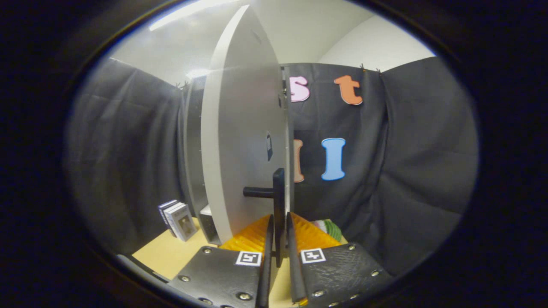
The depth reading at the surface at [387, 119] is 0.72 m.
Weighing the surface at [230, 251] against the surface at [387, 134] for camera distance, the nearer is the surface at [230, 251].
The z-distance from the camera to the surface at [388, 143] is 0.72 m.
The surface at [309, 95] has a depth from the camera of 0.76 m.
